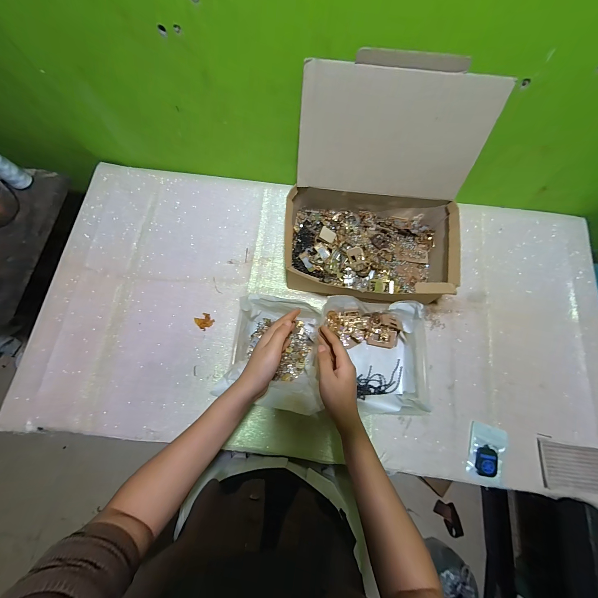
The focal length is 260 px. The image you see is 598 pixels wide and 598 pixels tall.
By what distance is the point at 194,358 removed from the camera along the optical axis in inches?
21.20

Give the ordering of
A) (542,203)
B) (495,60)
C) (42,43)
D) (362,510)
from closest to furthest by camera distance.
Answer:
(362,510), (495,60), (42,43), (542,203)

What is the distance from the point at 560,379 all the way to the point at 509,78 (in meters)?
0.55

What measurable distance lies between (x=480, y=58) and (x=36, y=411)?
963 mm

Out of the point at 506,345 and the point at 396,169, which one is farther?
the point at 506,345

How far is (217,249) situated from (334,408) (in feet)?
1.42

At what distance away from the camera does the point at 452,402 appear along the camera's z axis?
523 mm

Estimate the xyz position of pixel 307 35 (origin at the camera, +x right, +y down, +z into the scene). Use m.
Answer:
(0.012, -0.376, 0.372)

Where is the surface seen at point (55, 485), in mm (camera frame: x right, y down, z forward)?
(-1019, 781, 1090)

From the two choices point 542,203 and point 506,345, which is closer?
point 506,345

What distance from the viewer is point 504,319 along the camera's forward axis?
22.12 inches

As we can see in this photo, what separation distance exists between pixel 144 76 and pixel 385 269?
56.3 cm

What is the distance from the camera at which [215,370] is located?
0.54 meters

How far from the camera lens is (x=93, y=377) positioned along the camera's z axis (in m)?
0.53

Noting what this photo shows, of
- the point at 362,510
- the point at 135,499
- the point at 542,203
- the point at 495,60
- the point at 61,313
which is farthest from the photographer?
the point at 542,203

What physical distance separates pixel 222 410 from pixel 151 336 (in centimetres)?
31.5

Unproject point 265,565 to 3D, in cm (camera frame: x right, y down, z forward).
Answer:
(-3.1, 24.3, 23.7)

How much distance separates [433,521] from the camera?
40.89 inches

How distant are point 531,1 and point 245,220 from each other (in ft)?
1.78

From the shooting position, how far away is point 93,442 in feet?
3.82

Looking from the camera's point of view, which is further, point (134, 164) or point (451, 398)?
point (134, 164)

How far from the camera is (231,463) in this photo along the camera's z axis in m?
0.48

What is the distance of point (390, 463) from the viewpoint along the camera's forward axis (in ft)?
1.62
